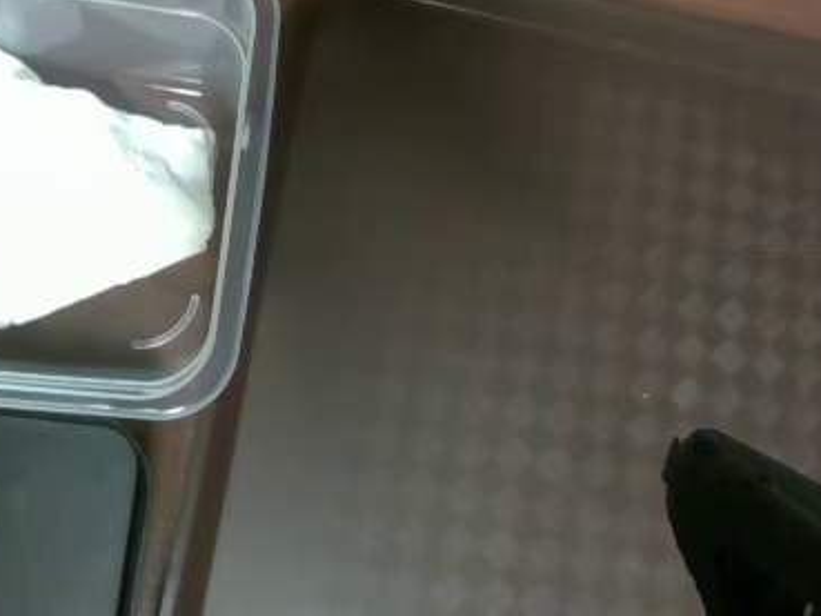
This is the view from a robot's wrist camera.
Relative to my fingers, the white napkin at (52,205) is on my left.
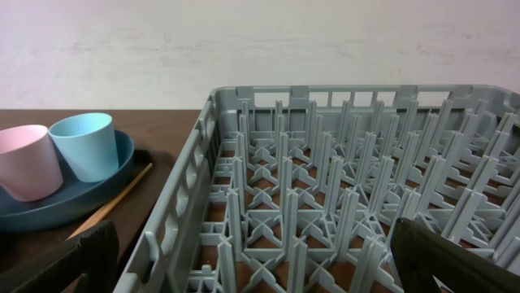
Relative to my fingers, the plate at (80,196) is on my left.
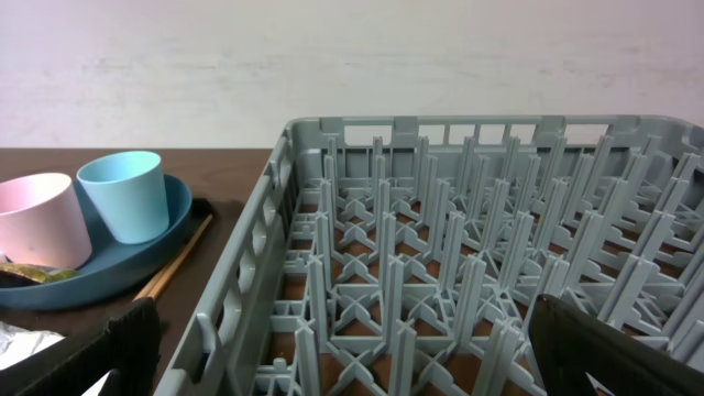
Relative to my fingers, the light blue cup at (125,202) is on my left.
